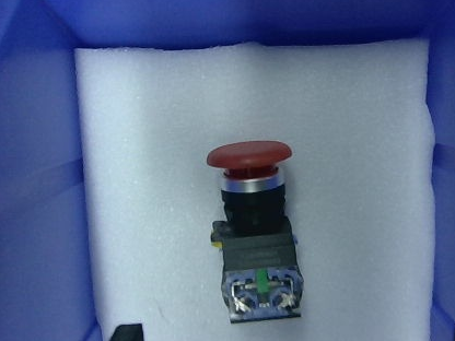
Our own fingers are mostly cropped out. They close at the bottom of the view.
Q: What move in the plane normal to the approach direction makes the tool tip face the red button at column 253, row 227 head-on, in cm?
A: left: 1.8, then up: 1.5
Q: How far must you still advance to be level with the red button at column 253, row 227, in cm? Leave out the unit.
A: 7.2
